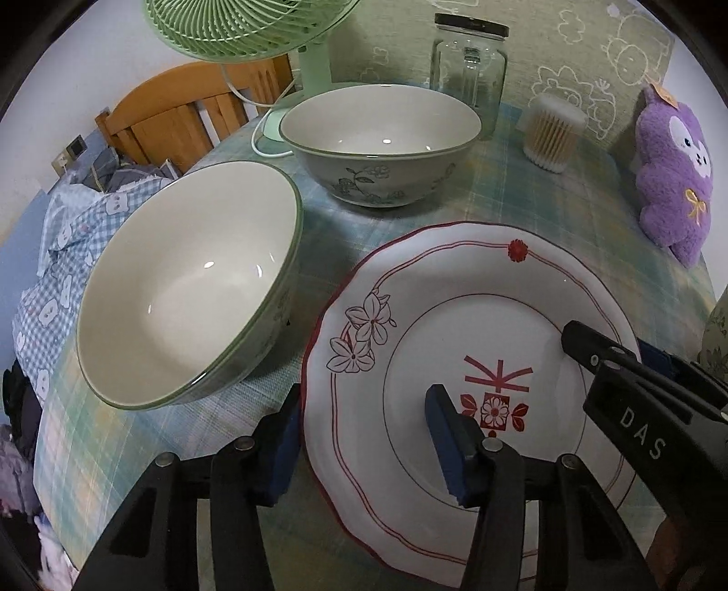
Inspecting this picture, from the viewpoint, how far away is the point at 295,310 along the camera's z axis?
155 millimetres

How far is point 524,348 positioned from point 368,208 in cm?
13.8

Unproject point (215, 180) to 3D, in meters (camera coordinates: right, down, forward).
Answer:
(-0.078, -0.070, 0.116)

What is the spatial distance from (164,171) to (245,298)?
828 mm

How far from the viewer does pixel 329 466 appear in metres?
0.091

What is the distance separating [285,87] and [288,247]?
458mm

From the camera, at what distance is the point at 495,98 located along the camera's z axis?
0.607 ft

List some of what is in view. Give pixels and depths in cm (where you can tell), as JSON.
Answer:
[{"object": "green fan", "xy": [245, 26]}, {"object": "white plate", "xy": [454, 318], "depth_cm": 13.9}, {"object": "glass jar", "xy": [469, 68]}, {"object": "wooden chair", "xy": [182, 109]}, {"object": "purple plush toy", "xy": [673, 172]}]

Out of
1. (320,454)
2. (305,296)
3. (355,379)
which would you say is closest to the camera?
(320,454)

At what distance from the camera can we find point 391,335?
0.430 feet

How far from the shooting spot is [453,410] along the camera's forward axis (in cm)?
9.4

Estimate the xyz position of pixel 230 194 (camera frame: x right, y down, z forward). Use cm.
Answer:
(-6.8, -6.1, 11.8)

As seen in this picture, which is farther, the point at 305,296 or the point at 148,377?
the point at 305,296

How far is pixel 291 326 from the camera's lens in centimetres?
15.1

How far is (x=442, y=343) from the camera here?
0.135 m

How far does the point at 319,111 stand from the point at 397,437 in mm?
211

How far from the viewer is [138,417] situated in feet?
0.422

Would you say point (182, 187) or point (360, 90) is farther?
point (360, 90)
